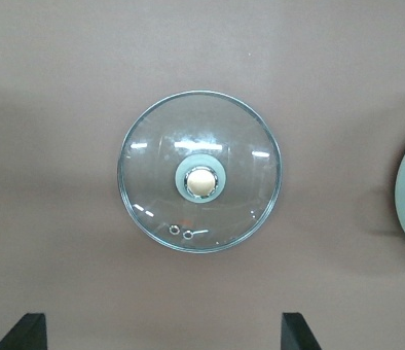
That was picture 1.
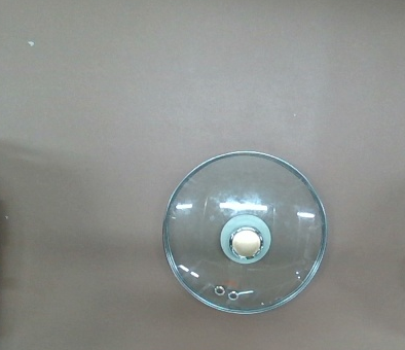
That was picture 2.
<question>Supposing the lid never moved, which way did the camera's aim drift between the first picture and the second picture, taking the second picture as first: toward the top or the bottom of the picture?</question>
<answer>The bottom.</answer>
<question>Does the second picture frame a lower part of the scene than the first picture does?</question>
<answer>No.</answer>
